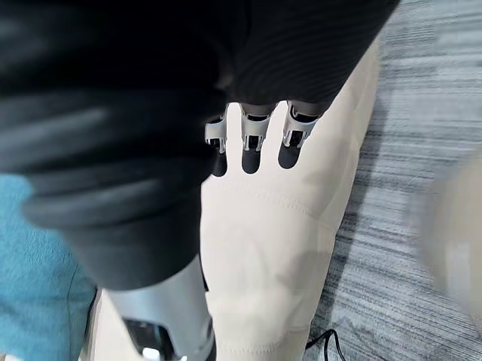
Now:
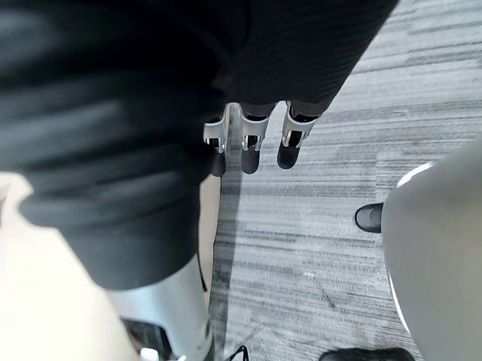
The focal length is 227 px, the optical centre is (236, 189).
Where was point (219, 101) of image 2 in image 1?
on the gripper
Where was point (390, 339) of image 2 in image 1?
out of view
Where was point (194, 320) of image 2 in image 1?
on the gripper
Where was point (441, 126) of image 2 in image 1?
out of view
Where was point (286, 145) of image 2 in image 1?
on the gripper
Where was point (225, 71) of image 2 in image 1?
on the gripper
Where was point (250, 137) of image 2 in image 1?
on the gripper
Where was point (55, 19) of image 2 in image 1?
on the gripper
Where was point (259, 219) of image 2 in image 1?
[391, 217]
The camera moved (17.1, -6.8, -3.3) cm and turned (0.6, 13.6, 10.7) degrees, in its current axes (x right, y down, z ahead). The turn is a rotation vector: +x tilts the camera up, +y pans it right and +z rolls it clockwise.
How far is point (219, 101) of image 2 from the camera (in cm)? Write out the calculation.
Same point in image 1: it moves with the camera, so can't triangulate
Depth by eye ≈ 5.9 cm
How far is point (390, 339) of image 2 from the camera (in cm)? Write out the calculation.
Same point in image 1: out of view, so can't triangulate
Depth by eye ≈ 48.8 cm
